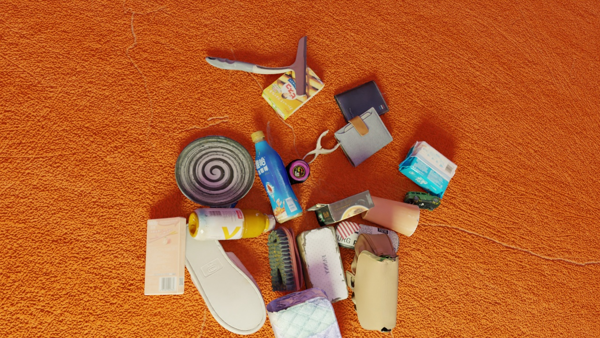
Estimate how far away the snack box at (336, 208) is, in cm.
98.9
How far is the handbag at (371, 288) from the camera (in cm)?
93.9
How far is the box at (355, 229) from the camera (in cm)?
103.0
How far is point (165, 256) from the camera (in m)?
0.887
